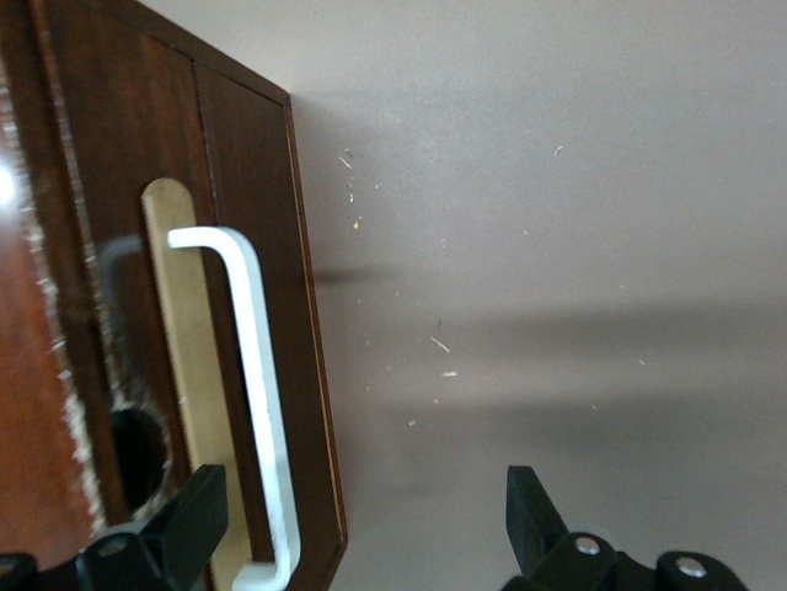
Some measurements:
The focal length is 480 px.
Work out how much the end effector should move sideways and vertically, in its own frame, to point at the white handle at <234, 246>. The sideways and vertical offset from the gripper's axis to the white handle at <234, 246> is 5.4 centimeters to the left and 8.1 centimeters up.
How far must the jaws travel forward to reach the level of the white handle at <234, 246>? About 3.0 centimeters.
